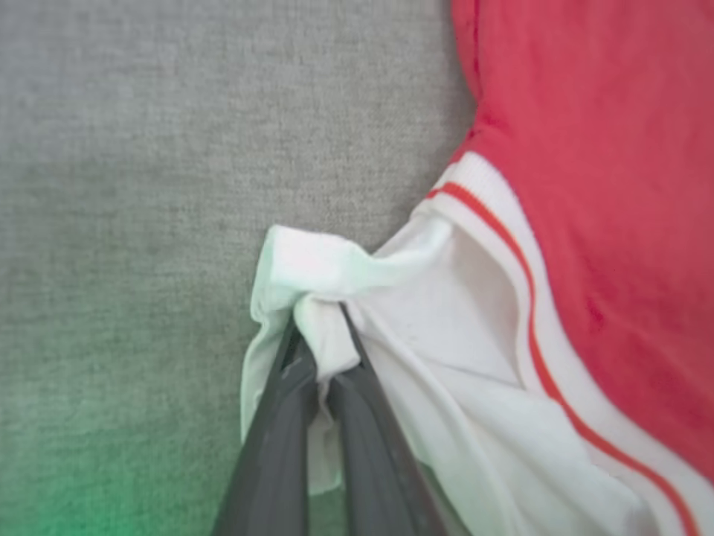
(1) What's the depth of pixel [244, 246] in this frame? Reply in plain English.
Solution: From the viewpoint of this photo, pixel [244, 246] is 89 mm away.
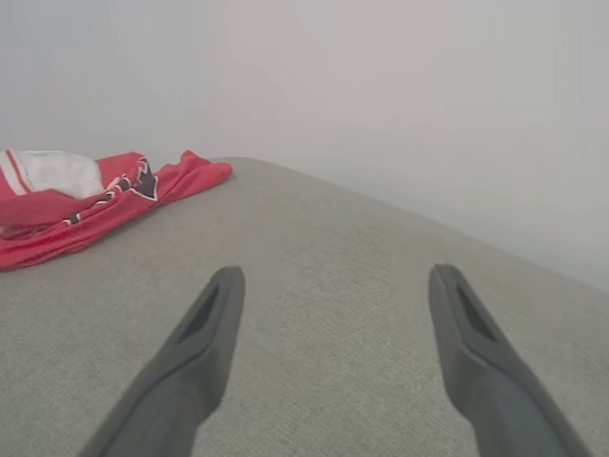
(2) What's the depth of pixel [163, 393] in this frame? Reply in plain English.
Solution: From the viewpoint of this photo, pixel [163, 393] is 77 mm away.
